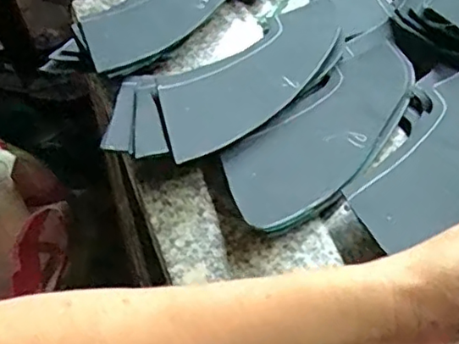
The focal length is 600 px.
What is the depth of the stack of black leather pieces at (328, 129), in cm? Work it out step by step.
Edge pixels: (238, 209), (410, 64)
True size ≈ 14.9 cm
Apparent size = √((410 − 238)² + (209 − 64)²) = 225 px
Depth = focal length × true size ÷ apparent size = 600 × 14.9 ÷ 225 = 39.7 cm
